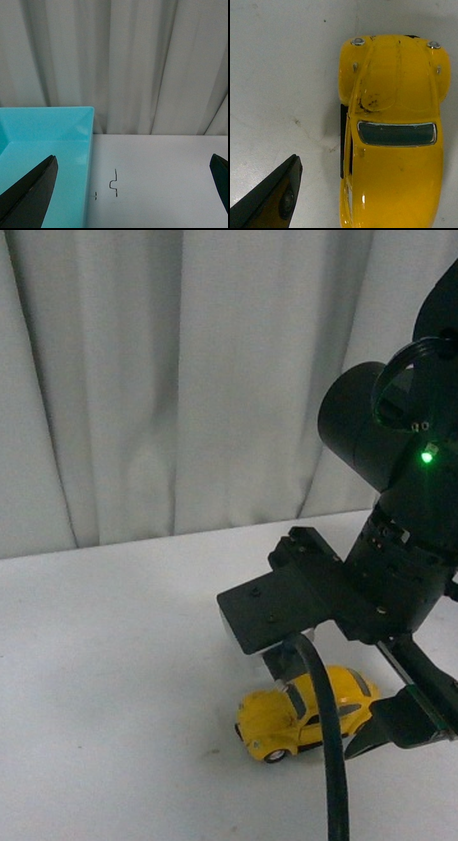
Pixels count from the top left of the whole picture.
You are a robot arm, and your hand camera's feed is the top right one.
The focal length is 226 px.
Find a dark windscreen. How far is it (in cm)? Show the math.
Location: (396, 134)
Endpoints: (358, 133), (436, 135)
Size in the image = sqrt((436 - 358)^2 + (135 - 133)^2) = 78 px
Actual size ≈ 2.9 cm
Depth = focal length * actual size / size in the image = 226 * 2.9 / 78 = 8.4 cm
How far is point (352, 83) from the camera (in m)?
0.09
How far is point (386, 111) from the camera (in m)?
0.08
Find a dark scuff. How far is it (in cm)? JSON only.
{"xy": [367, 103], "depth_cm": 8.2}
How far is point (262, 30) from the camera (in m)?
0.10
